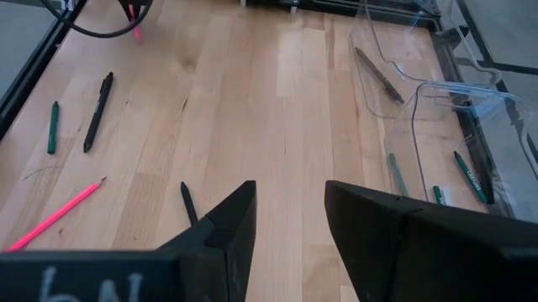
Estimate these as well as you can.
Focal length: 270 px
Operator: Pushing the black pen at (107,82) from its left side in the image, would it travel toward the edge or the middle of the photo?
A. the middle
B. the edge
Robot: A
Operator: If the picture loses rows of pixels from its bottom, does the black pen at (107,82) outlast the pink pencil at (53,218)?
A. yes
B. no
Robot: A
